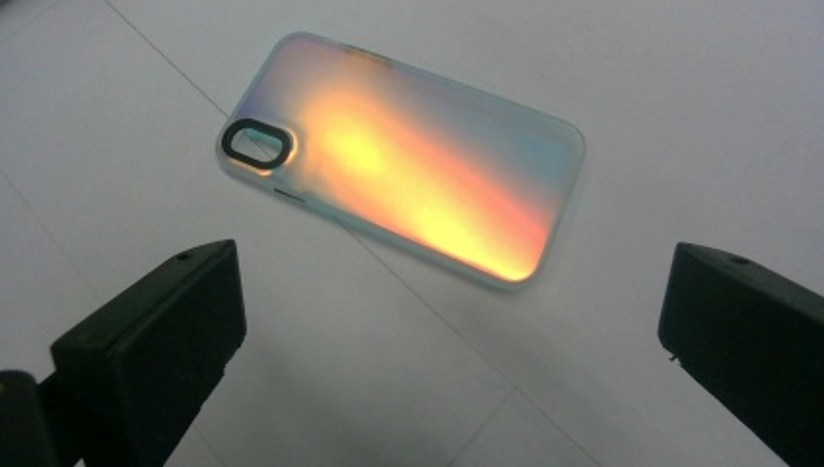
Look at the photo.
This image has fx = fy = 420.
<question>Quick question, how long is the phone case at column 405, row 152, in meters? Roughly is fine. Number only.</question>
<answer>0.15</answer>
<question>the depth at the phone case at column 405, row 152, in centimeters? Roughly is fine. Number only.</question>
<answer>18</answer>
